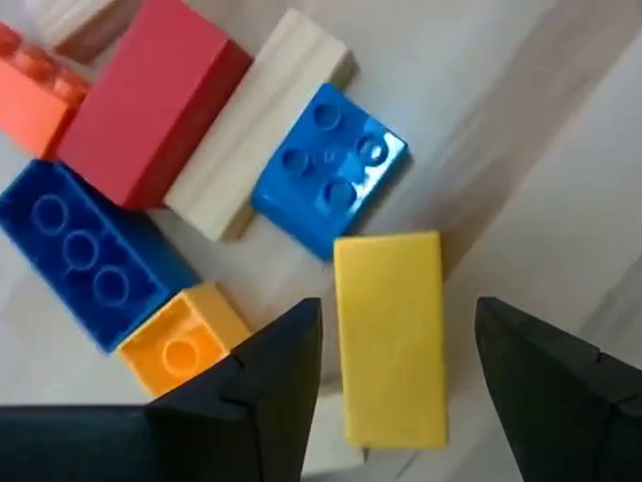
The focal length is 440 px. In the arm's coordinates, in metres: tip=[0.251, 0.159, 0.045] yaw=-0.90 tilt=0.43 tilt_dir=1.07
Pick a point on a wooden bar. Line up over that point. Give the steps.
Wooden bar: at (260, 125)
Going straight down, the gripper lands at: (402, 314)
Offset right in the picture ≈ -0.044 m
Offset up in the picture ≈ 0.058 m
Picture right, in the arm's axes = (cos(yaw), sin(yaw)) = (cos(-0.90), sin(-0.90)) = (0.622, -0.783)
Picture up, in the arm's axes = (-sin(yaw), cos(yaw)) = (0.783, 0.622)
Move = offset right × picture right + offset up × picture up = -0.044 × (0.622, -0.783) + 0.058 × (0.783, 0.622) = (0.018, 0.071) m
Goal = tip + move = (0.251, 0.159) + (0.018, 0.071) = (0.269, 0.230) m
Length of the move = √(0.018² + 0.071²) = 0.073 m
Lined up to begin with (within 0.02 m)? 0.073 ≥ 0.02, so no
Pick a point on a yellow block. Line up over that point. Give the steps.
Yellow block: at (386, 333)
Going straight down, the gripper lands at: (402, 314)
Offset right in the picture ≈ -0.004 m
Offset up in the picture ≈ -0.005 m
Picture right, in the arm's axes = (cos(yaw), sin(yaw)) = (cos(-0.90), sin(-0.90)) = (0.622, -0.783)
Picture up, in the arm's axes = (-sin(yaw), cos(yaw)) = (0.783, 0.622)
Move = offset right × picture right + offset up × picture up = -0.004 × (0.622, -0.783) + (-0.005) × (0.783, 0.622) = (-0.006, 0.000) m
Goal = tip + move = (0.251, 0.159) + (-0.006, 0.000) = (0.245, 0.159) m
Length of the move = √((-0.006)² + 0.000²) = 0.006 m
Lined up to begin with (within 0.02 m)? 0.006 < 0.02, so yes
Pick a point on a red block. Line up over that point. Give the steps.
Red block: at (154, 97)
Going straight down, the gripper lands at: (402, 314)
Offset right in the picture ≈ -0.072 m
Offset up in the picture ≈ 0.064 m
Picture right, in the arm's axes = (cos(yaw), sin(yaw)) = (cos(-0.90), sin(-0.90)) = (0.622, -0.783)
Picture up, in the arm's axes = (-sin(yaw), cos(yaw)) = (0.783, 0.622)
Move = offset right × picture right + offset up × picture up = -0.072 × (0.622, -0.783) + 0.064 × (0.783, 0.622) = (0.005, 0.096) m
Goal = tip + move = (0.251, 0.159) + (0.005, 0.096) = (0.256, 0.255) m
Length of the move = √(0.005² + 0.096²) = 0.096 m
Lined up to begin with (within 0.02 m)? 0.096 ≥ 0.02, so no
